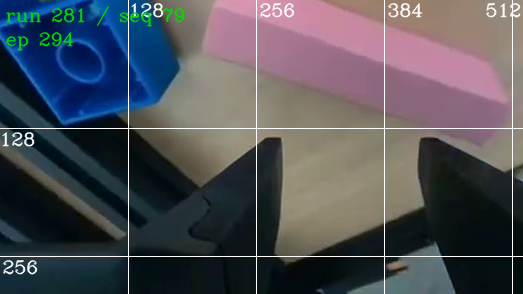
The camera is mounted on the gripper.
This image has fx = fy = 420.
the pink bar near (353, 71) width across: 2 centimetres
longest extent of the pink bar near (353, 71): 8 centimetres
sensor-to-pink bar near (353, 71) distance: 10 centimetres
